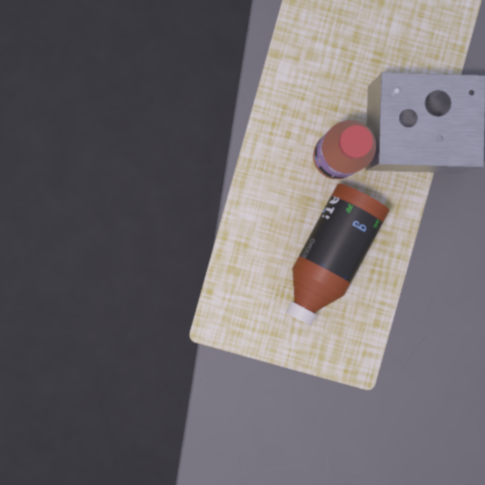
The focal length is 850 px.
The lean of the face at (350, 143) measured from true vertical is 90°.
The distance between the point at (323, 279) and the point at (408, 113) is 0.190 m.
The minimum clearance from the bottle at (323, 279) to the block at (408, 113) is 0.031 m.
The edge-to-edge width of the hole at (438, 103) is 0.027 m.
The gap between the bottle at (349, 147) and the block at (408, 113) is 0.006 m.
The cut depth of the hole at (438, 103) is 0.050 m.
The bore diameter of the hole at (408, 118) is 0.019 m.
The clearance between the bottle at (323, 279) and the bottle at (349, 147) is 0.007 m.
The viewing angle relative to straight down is 2°.
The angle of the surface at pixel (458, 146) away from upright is 90°.
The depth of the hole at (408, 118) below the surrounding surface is 0.032 m.
